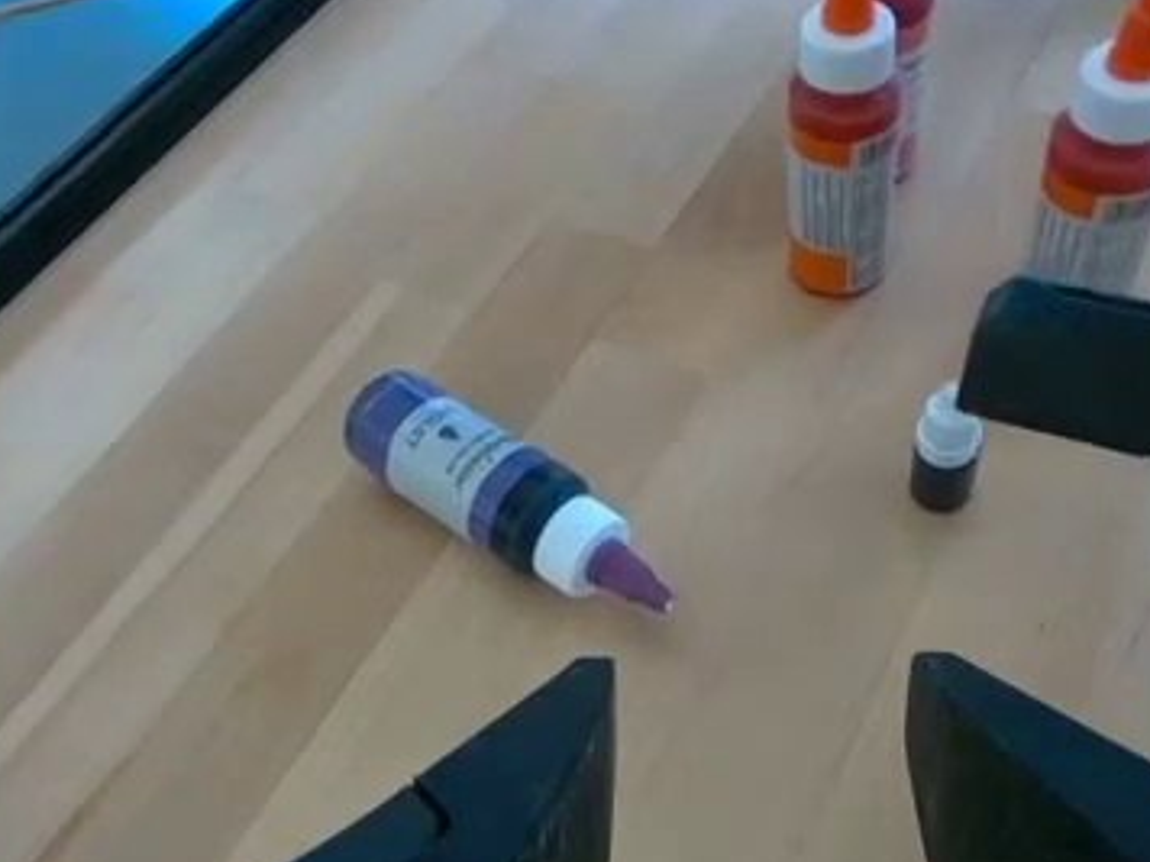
Cutting the photo along a vertical line between the purple bottle at column 499, row 492 and the tiny black bottle at column 941, row 453, which half, right or left, would the tiny black bottle at column 941, row 453 end up in?
right

If a vertical line is drawn on the image halfway between the purple bottle at column 499, row 492 and the tiny black bottle at column 941, row 453, is the purple bottle at column 499, row 492 to its left or right?
left

